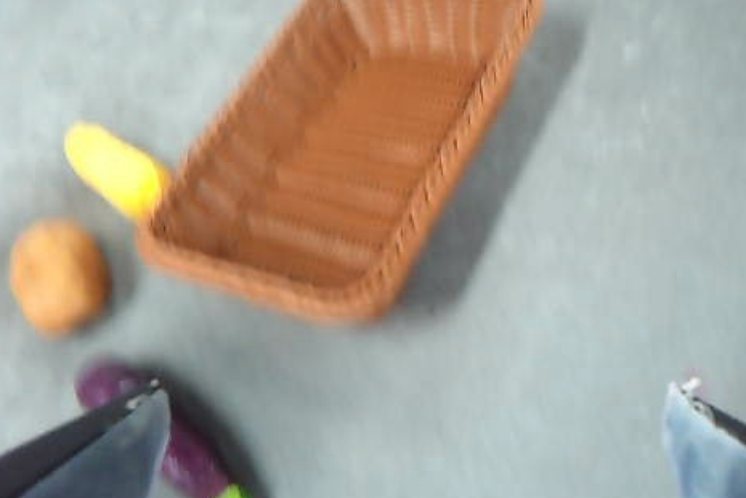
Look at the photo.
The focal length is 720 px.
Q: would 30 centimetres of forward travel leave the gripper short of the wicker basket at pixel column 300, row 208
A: Yes.
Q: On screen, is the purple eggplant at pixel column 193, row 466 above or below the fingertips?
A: Below.
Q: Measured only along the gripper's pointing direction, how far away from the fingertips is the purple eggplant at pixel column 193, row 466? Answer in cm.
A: 22.7 centimetres.
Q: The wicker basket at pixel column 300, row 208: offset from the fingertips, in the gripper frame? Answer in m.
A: Left: 0.096 metres, down: 0.082 metres and forward: 0.395 metres.
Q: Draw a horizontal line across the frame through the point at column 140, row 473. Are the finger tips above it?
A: Yes.
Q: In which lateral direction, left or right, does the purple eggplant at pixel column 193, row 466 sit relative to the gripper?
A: Left.
